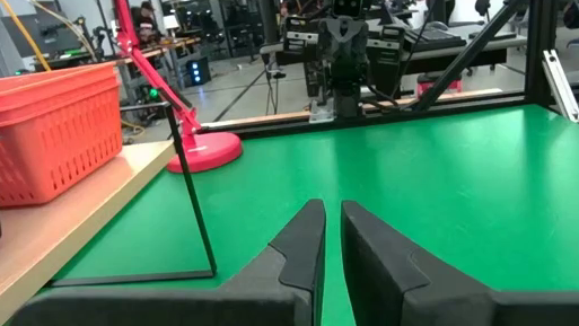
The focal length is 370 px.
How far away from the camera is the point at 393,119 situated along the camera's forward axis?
75.4cm

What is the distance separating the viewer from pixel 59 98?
0.243m

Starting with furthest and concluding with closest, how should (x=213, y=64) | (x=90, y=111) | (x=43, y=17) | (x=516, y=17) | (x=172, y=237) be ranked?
(x=213, y=64), (x=43, y=17), (x=516, y=17), (x=172, y=237), (x=90, y=111)

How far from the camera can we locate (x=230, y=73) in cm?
522.9

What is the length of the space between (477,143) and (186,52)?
17.138 feet

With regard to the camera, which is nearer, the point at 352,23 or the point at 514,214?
the point at 514,214

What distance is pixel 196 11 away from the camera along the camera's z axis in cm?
514.2

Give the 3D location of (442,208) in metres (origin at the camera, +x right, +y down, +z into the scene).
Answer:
(0.183, 0.054, 0.433)

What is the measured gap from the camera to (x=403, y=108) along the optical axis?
2.538 ft

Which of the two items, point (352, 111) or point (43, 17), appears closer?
point (352, 111)

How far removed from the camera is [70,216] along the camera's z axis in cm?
22.0

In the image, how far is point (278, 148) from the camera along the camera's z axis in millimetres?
722

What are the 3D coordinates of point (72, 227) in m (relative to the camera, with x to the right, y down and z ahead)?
(-0.121, 0.036, 0.206)

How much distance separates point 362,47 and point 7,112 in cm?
48.8

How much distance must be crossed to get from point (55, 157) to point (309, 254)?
0.757 feet

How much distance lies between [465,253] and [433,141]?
30.1 centimetres

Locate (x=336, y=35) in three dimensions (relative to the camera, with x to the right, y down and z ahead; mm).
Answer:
(74, -200, 567)

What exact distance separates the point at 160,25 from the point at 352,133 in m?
5.112

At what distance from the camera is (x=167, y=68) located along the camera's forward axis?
16.352 feet

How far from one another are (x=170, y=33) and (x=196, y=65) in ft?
1.965

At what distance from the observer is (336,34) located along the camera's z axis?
1.865 ft

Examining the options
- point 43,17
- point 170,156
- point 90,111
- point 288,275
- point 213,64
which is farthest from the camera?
point 213,64

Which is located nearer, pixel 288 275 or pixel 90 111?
pixel 288 275
